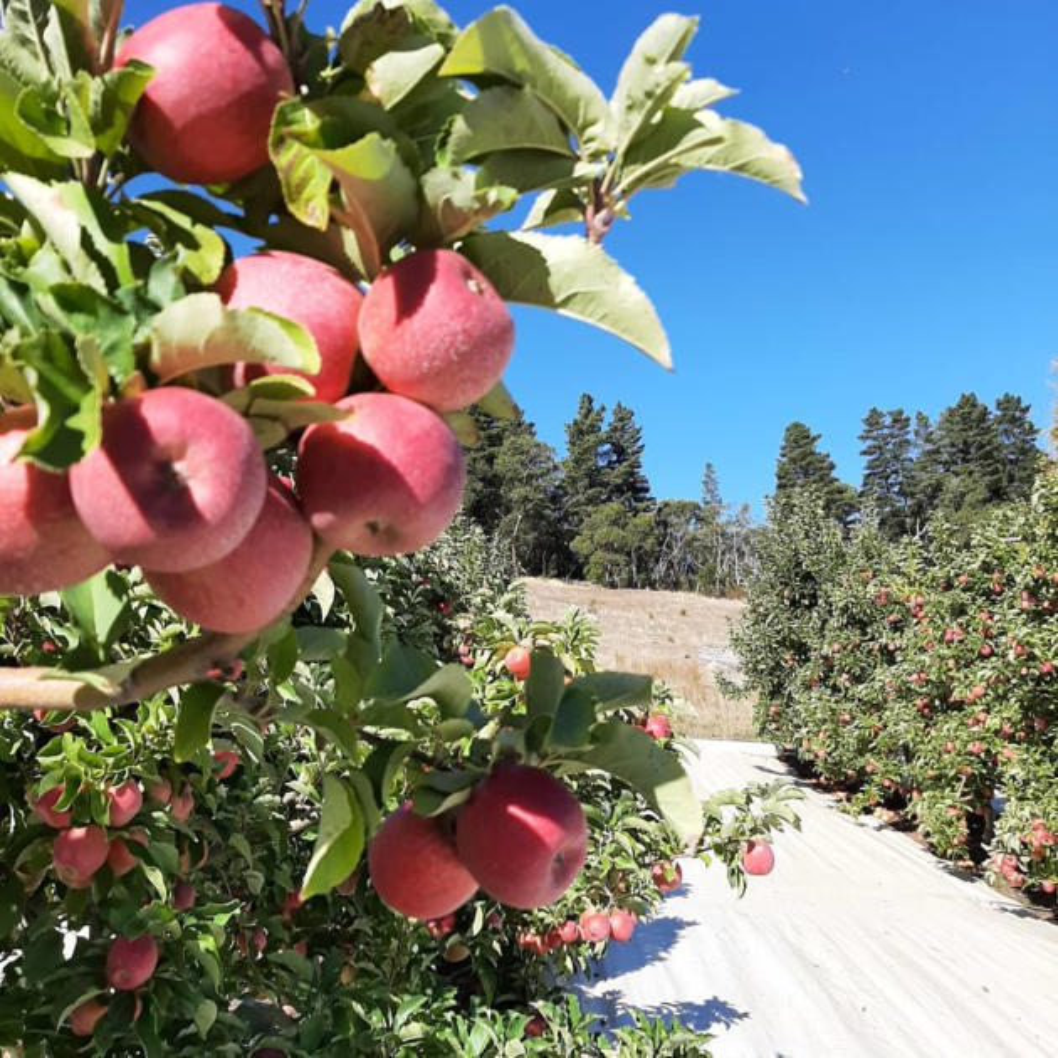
Any idea how far the green leaf at column 570, row 284 is from the red apple at column 170, row 481? Reply in plain English.
The distance is about 190 millimetres.
What's the actual width across the red apple at column 170, row 481? Reply in plain English.
About 78 millimetres across.
Depth estimate for the green leaf at column 570, row 284, please. Reply in plain English.
About 555 millimetres.
What's the end-to-end length of the cluster of apple at column 482, row 847? Reply in plain English.
105 millimetres end to end.
Sanity check: how long is the green leaf at column 570, row 284 really? Reply in plain English.
98 millimetres, roughly.
Which is nearest the camera out of the red apple at column 170, row 481 and the cluster of apple at column 482, row 847? Reply in plain English.
It looks like the red apple is nearer.
